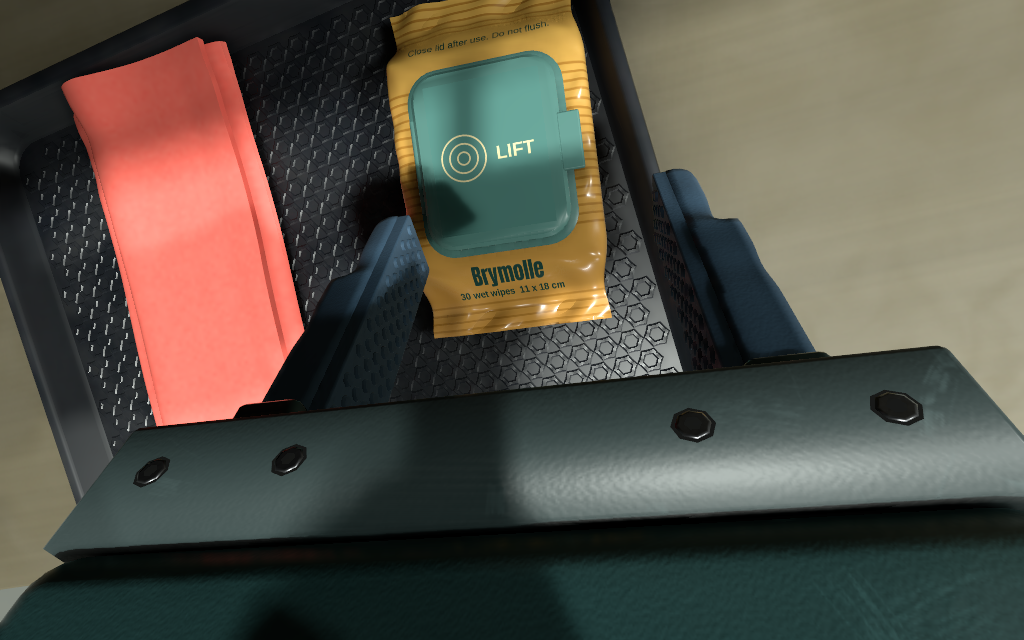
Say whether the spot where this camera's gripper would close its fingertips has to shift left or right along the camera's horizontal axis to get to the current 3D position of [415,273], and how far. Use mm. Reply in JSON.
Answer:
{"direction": "left", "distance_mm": 33}

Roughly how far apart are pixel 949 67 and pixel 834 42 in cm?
4.8

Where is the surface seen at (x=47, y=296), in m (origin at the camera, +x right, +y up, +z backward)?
(-0.267, 0.013, -0.299)

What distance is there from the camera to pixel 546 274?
23.1 cm

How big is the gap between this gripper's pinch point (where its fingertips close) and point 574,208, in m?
0.08

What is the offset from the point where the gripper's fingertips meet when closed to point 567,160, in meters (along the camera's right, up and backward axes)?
(0.017, 0.039, -0.066)

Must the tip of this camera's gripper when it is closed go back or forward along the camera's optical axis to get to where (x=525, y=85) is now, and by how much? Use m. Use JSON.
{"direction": "forward", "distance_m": 0.066}

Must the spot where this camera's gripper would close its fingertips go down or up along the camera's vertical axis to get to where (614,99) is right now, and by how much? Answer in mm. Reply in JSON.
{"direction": "up", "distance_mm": 72}

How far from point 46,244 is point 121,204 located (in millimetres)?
72

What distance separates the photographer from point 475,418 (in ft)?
0.22

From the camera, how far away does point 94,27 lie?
288 millimetres

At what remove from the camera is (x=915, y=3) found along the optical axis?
22.3 centimetres

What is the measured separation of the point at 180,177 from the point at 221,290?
6.2 centimetres

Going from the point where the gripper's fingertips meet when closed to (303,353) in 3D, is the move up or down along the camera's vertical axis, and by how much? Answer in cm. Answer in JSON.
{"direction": "down", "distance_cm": 3.4}

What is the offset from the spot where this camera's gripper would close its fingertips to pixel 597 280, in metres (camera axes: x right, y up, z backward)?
(0.033, -0.010, -0.084)

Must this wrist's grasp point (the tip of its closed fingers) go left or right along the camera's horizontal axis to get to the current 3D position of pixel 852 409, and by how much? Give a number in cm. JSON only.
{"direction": "right", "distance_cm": 3.1}

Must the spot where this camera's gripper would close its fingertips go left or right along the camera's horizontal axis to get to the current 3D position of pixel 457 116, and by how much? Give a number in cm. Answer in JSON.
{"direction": "left", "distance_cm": 2.9}

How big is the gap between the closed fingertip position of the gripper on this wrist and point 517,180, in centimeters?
7.7

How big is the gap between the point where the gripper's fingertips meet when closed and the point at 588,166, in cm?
8.5

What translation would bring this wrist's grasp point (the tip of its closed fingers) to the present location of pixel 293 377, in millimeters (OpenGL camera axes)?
(-48, -38, 49)
